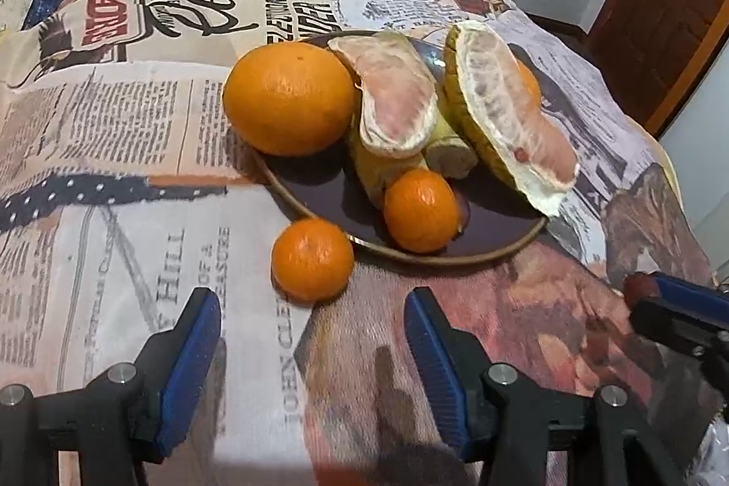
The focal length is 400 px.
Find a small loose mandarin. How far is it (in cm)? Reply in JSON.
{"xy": [312, 258], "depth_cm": 15.3}
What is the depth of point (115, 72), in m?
0.228
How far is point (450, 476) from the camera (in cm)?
11.8
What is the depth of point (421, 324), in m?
0.100
